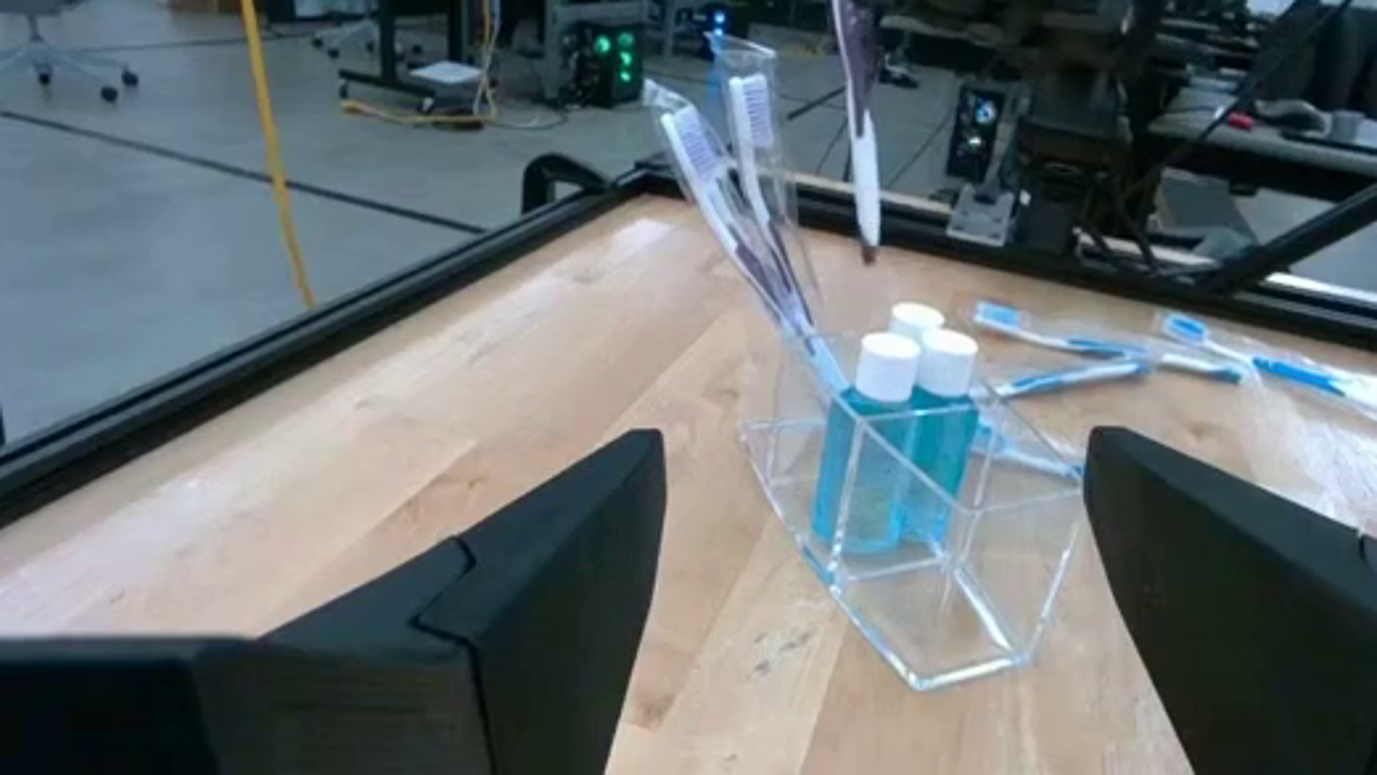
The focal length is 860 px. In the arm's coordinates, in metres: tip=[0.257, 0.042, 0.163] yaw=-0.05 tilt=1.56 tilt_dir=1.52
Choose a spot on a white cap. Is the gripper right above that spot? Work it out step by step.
White cap: pixel (886, 366)
Where the gripper would land: below the image
Offset right in the image ≈ 0.036 m
Offset up in the image ≈ 0.211 m
Image right, in the arm's axes = (cos(yaw), sin(yaw)) = (cos(-0.05), sin(-0.05)) = (0.999, -0.050)
Image up, in the arm's axes = (-sin(yaw), cos(yaw)) = (0.050, 0.999)
Move = offset right × image right + offset up × image up = 0.036 × (0.999, -0.050) + 0.211 × (0.050, 0.999) = (0.047, 0.209) m
Goal = tip + move = (0.257, 0.042) + (0.047, 0.209) = (0.304, 0.251) m
Distance to move = √(0.047² + 0.209²) = 0.214 m
Lined up (within 0.02 m)? 0.214 ≥ 0.02, so no
